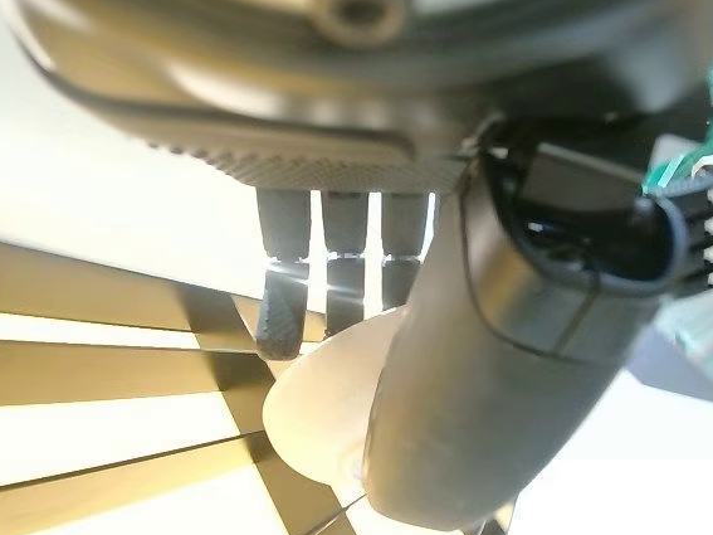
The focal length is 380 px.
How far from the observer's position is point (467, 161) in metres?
0.07

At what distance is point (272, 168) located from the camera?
85 millimetres

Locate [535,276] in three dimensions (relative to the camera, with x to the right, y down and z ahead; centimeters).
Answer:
(2.4, 0.1, 4.9)

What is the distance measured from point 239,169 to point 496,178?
5.2cm

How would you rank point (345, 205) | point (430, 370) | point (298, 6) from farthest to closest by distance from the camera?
point (345, 205), point (430, 370), point (298, 6)

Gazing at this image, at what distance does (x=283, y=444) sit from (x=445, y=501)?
60 mm

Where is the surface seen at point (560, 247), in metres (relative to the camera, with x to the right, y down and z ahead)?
(0.030, -0.003, 0.054)

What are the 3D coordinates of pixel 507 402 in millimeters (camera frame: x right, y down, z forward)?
(26, 23, 61)

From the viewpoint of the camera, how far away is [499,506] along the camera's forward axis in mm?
81

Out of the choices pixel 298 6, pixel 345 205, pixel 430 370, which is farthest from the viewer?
pixel 345 205

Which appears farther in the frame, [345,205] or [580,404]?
[345,205]

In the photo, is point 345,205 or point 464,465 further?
point 345,205

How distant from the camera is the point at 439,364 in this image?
0.07 m

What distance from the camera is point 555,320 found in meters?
0.05

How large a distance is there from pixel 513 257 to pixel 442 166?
27 mm

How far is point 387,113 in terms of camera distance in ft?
0.19

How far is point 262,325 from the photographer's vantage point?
0.12 meters

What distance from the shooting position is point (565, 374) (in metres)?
0.06

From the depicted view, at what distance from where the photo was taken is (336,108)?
0.191 ft

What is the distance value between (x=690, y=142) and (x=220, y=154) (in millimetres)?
78

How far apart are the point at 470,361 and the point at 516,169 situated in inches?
1.23

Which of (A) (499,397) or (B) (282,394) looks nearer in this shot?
(A) (499,397)

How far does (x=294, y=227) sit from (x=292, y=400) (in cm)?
5.3
